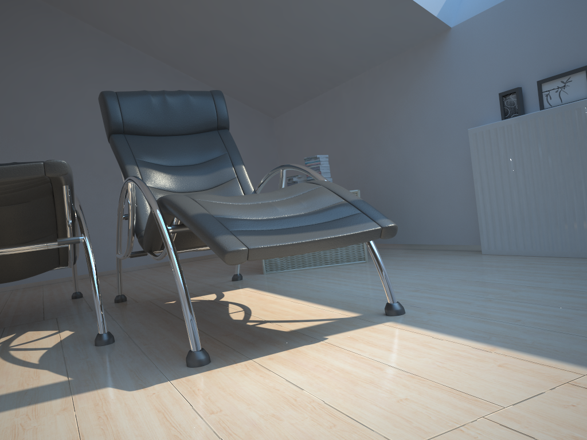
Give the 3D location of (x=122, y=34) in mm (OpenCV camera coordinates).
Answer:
(-1696, -1850, 5056)

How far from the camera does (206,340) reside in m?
1.87

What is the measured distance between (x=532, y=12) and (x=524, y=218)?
116 centimetres

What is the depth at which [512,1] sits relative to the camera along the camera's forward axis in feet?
9.68

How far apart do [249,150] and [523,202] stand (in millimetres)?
3506

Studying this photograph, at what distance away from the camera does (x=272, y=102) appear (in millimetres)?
5513

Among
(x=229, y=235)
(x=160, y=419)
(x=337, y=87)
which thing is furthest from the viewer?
(x=337, y=87)

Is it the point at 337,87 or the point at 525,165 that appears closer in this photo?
the point at 525,165

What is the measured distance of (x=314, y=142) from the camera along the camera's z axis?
17.0 feet

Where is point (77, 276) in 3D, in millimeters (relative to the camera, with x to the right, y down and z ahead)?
(-1475, 385, 3465)

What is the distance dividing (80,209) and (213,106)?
113 cm

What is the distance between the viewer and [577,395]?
1021mm

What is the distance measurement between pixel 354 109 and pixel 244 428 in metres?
3.77

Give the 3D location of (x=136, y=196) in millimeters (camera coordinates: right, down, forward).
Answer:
(-797, -118, 2584)

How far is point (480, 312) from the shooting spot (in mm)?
1774

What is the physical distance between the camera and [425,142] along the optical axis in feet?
12.3

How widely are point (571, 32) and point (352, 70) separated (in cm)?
195

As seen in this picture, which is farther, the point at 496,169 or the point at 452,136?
the point at 452,136

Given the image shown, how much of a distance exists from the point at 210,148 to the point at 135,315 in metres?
1.06

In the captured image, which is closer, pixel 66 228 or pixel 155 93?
pixel 66 228

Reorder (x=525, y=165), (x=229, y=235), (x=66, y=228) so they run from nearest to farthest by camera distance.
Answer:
(x=229, y=235), (x=66, y=228), (x=525, y=165)

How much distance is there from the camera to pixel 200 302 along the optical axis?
8.96 ft

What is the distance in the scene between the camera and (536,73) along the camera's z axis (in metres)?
2.87
